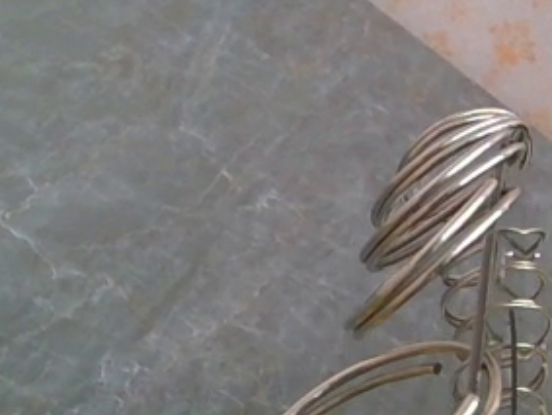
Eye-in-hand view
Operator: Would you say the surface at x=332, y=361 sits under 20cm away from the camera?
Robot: No.
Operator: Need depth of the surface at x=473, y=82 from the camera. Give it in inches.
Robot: 29.5in.
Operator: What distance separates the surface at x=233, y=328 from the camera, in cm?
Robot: 39.5cm.
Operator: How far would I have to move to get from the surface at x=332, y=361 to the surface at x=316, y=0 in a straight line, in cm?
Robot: 44.8cm.
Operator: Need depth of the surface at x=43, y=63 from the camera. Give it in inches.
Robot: 20.0in.
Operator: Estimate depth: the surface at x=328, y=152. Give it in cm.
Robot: 55.1cm.
